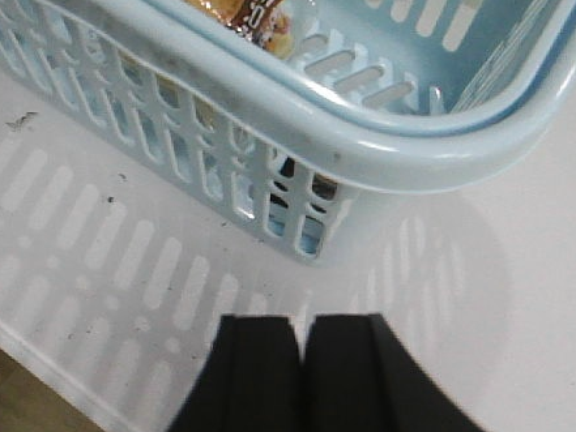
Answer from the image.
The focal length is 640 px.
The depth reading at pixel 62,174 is 370 mm.
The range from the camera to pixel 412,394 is 85 mm.
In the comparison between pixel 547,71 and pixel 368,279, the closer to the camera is pixel 547,71.
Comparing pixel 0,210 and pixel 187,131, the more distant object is pixel 0,210.
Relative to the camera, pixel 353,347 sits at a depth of 103 mm.
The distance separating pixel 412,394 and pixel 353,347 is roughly 19 mm.
